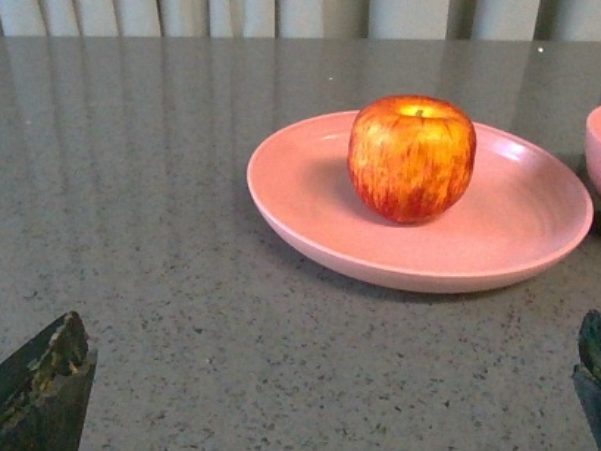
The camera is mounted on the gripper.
Where should a robot be, right or left of the plate near (523, 213), to push it away from the side edge of the picture it's nearest?
=> right
If you counted objects on each side of the photo's vertical midline, which side's count, right or left, would leave out the plate near (523, 213)?
=> left
Gripper's trailing side when heading for the apple, camera view: right or left?
=> left
Which way should the camera turn, left or right, for the apple to still be visible after whatever is at the centre of the current view has left the frame?
=> right
